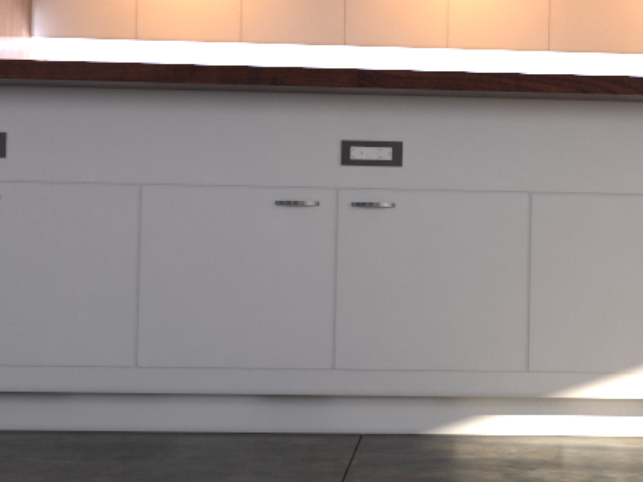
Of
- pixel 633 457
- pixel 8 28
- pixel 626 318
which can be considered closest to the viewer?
pixel 633 457

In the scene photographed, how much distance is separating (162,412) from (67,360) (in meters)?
0.28

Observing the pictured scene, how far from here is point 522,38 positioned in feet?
20.0

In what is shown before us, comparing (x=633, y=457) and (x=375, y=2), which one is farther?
(x=375, y=2)

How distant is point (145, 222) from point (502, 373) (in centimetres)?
103

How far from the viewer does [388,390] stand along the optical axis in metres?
3.44

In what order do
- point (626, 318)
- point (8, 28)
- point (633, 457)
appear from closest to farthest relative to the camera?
point (633, 457)
point (626, 318)
point (8, 28)

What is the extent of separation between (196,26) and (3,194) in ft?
9.29

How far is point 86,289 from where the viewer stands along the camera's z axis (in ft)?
11.5

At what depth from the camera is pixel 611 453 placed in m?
3.07

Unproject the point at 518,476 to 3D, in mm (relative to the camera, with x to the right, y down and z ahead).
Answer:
(413, 498, 2685)

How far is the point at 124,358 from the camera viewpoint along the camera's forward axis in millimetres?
3498

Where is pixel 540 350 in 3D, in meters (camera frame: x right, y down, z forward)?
(0.58, 0.29, 3.41)

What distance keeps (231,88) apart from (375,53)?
9.94ft

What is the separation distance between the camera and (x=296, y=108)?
3488 millimetres

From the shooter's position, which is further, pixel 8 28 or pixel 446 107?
pixel 8 28

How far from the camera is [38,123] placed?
139 inches

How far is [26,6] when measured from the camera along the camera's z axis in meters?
6.23

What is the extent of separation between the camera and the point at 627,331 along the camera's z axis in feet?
11.1

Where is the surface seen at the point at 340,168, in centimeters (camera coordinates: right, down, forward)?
(5, -19, 347)

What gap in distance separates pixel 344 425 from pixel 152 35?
3212 millimetres

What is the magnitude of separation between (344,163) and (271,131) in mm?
211
